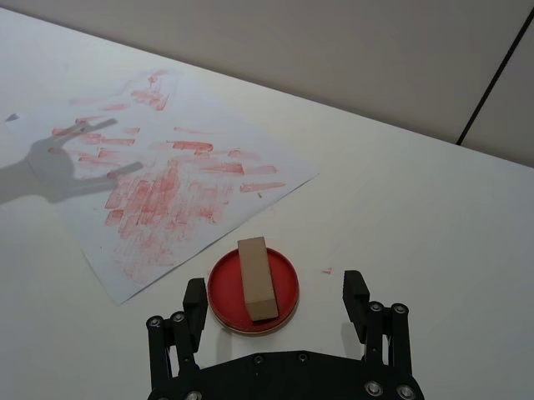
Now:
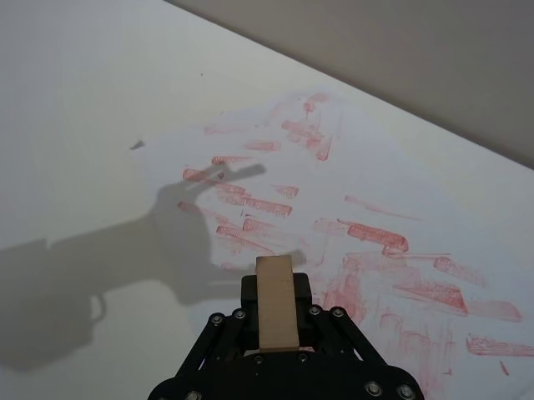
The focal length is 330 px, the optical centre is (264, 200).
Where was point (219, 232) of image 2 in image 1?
[80, 160]
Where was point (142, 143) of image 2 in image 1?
[16, 116]
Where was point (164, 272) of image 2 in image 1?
[39, 188]
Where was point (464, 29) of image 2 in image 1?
[234, 10]
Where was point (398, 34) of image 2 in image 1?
[201, 20]
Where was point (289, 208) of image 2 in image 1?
[133, 140]
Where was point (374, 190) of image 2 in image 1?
[194, 122]
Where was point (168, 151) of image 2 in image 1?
[40, 120]
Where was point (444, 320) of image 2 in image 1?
[229, 180]
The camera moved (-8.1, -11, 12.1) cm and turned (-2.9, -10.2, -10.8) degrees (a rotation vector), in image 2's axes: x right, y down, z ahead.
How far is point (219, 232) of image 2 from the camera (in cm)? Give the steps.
Same point in image 1: (80, 160)
Lens distortion: small
Without the rotation = (80, 160) rotated by (2.9, 10.2, 10.8) degrees = (160, 120)
Disparity in y = 120 - 232 = -112 px
Pixels from centre = 120 - 200 = -80 px
Depth = (focal length * move down - pixels from centre * move ahead) / disparity = (330 * (-11) - (-80) * 12.1) / (-112) = (-3630 - (-968)) / (-112) = -2662 / (-112) = 23.8 cm
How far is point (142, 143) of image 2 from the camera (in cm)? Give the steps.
Same point in image 1: (16, 116)
Lens distortion: small
Without the rotation = (16, 116) rotated by (2.9, 10.2, 10.8) degrees = (113, 71)
Disparity in y = 71 - 143 = -72 px
Pixels from centre = 71 - 200 = -129 px
Depth = (focal length * move down - pixels from centre * move ahead) / disparity = (330 * (-11) - (-129) * 12.1) / (-72) = (-3630 - (-1560.9)) / (-72) = -2069.1 / (-72) = 28.7 cm
